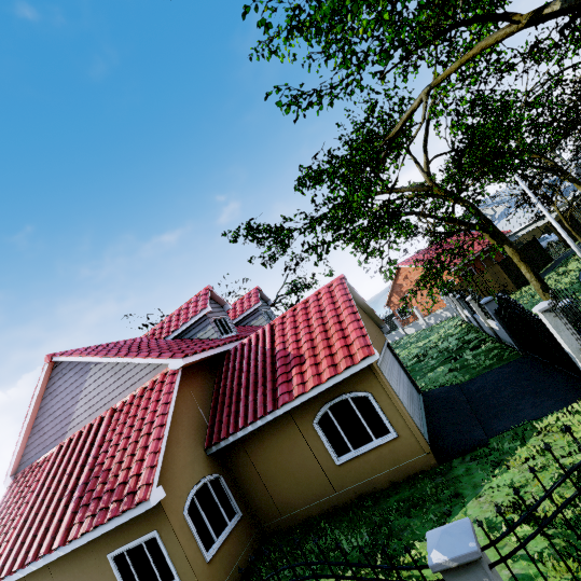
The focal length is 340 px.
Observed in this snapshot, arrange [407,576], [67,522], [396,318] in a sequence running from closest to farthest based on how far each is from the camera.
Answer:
[407,576] → [67,522] → [396,318]

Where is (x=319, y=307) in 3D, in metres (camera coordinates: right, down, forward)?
(1.02, 0.65, 12.43)

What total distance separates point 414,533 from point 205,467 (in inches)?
243

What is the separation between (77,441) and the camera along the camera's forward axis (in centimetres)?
1281

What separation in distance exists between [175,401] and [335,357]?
17.8ft

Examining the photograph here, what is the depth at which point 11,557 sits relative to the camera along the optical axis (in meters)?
10.1

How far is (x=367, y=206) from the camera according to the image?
13605 mm

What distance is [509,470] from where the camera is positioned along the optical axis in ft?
24.8

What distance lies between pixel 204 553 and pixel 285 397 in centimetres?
444

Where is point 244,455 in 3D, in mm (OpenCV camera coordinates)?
(-1521, 5370, 11064)

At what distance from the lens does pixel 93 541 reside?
9.33m

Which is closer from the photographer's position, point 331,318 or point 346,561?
point 346,561

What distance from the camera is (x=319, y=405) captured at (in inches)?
405

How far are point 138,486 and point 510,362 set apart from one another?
1347 centimetres

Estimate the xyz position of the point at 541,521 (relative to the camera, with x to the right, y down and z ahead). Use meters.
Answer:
(4.16, 3.85, 5.91)

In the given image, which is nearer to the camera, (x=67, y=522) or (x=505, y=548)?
(x=505, y=548)

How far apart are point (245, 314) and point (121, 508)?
45.6ft

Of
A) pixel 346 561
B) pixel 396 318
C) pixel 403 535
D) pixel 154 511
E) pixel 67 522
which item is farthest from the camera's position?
pixel 396 318

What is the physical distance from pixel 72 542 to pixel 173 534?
2974mm

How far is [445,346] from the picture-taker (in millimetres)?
21642

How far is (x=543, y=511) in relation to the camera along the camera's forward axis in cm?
608

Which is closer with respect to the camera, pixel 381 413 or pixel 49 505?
pixel 381 413

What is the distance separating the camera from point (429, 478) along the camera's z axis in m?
8.98
